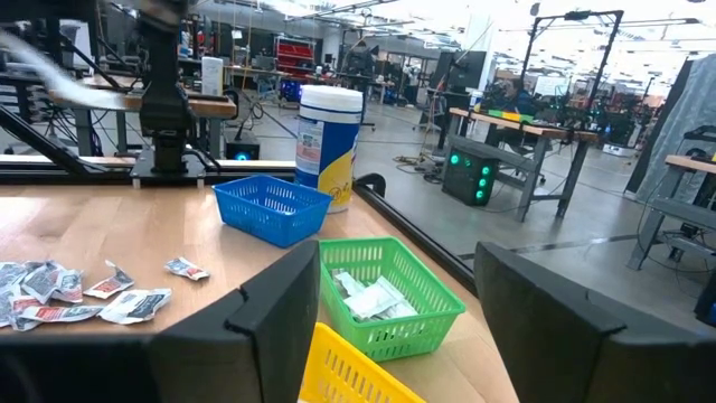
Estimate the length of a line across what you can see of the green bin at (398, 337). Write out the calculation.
Real size ≈ 16.5 cm
Edges: (324, 241), (433, 350)
Apparent size = √((433 − 324)² + (350 − 241)²) = 154 px
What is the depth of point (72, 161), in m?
0.617
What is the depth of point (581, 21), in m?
3.475
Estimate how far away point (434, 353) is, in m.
0.376
